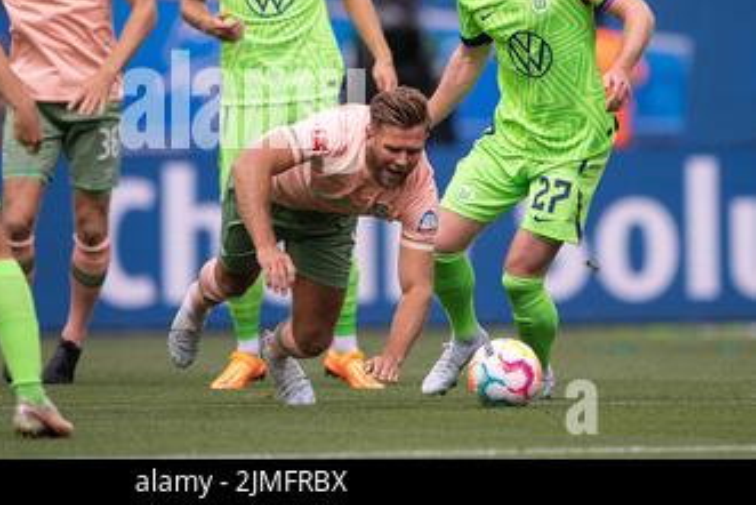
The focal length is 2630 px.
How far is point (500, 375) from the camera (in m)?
11.29
